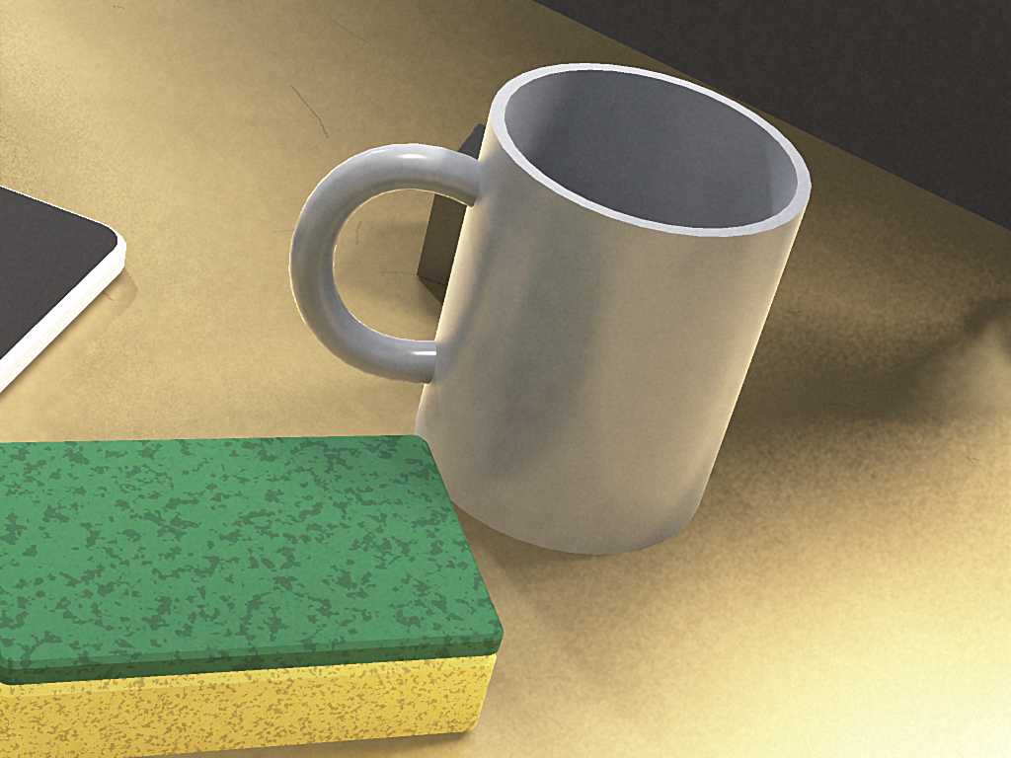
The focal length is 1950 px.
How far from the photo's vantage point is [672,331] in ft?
1.334

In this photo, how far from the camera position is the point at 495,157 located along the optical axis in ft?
1.341

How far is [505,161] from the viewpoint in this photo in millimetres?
404

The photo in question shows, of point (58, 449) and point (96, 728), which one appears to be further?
point (58, 449)

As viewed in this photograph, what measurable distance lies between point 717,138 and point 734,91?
1.201ft

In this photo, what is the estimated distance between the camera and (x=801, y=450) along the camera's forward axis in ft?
1.616

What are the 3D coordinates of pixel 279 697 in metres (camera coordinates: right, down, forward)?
(-0.042, 0.060, 0.365)

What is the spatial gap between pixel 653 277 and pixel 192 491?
0.102 metres

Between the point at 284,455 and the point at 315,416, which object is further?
the point at 315,416

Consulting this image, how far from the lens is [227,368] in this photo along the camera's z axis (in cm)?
46.8

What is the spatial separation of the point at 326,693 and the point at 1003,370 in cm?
25.5

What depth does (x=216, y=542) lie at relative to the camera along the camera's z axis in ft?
1.234

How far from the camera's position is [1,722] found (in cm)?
34.8

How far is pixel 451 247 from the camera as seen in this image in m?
0.510

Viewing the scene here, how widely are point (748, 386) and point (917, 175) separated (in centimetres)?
29.6

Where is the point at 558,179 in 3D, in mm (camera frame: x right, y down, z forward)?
(12, -47, 459)

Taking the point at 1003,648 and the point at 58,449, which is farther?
the point at 1003,648
